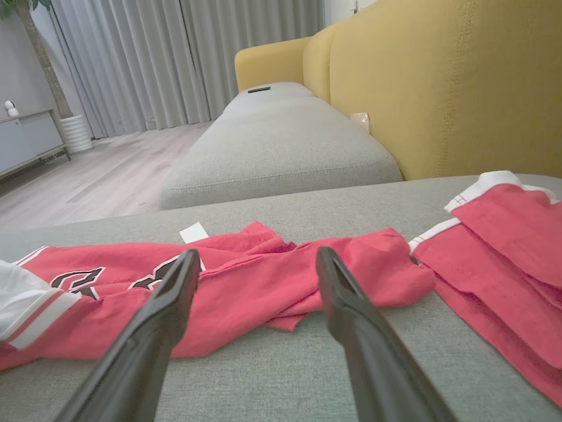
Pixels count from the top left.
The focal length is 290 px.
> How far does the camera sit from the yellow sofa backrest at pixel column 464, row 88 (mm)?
507
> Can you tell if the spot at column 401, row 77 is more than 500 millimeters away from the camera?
yes
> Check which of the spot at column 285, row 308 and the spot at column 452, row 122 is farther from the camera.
spot at column 452, row 122
